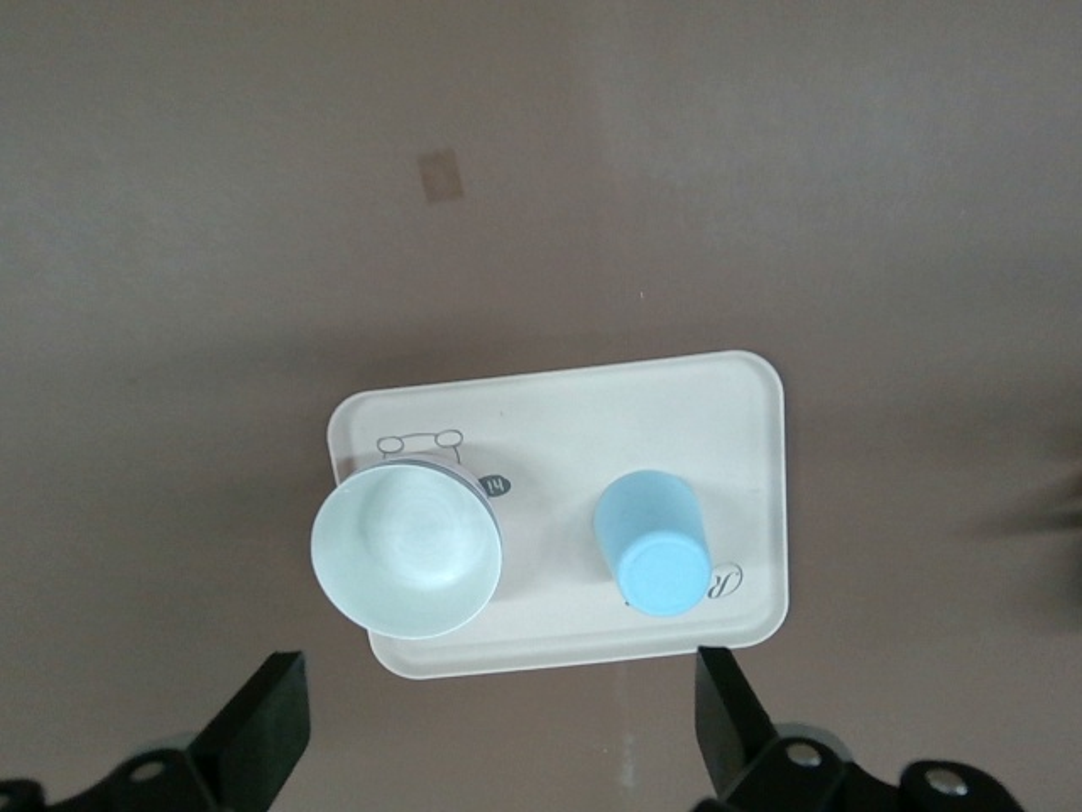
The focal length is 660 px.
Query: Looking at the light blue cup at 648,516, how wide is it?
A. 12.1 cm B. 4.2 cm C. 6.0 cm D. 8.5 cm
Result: C. 6.0 cm
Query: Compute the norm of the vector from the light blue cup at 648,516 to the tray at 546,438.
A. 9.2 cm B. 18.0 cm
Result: A. 9.2 cm
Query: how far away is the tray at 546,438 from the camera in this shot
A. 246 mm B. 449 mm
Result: B. 449 mm
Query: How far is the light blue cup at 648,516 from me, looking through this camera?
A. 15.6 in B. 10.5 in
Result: A. 15.6 in
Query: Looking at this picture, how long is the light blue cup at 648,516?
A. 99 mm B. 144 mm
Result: A. 99 mm
